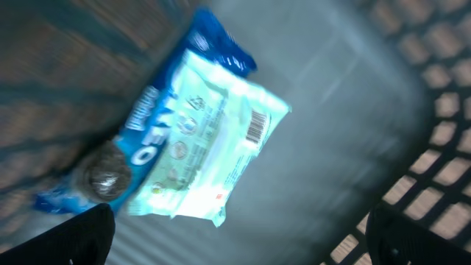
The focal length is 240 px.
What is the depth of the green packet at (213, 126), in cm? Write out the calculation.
True span ≈ 12.6 cm
Edges: (169, 215), (239, 77)
Span in the image = √((239 - 169)² + (215 - 77)²) = 155 px
Distance from the camera = focal length × true span / span in the image = 240 × 12.6 / 155 = 19.5 cm
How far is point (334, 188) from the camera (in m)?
0.235
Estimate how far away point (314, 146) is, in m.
0.231
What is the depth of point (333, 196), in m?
0.236
